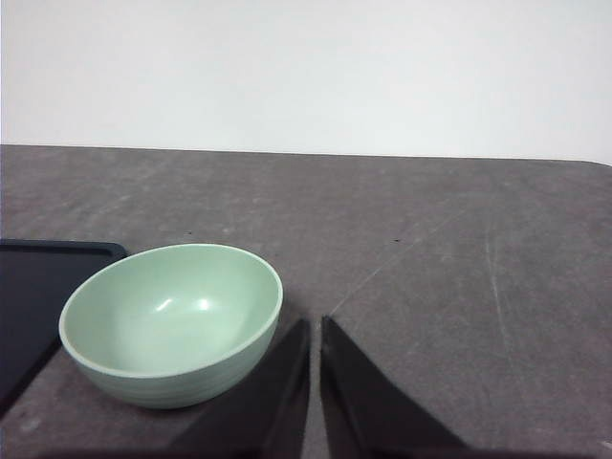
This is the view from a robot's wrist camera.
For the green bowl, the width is 124 millimetres.
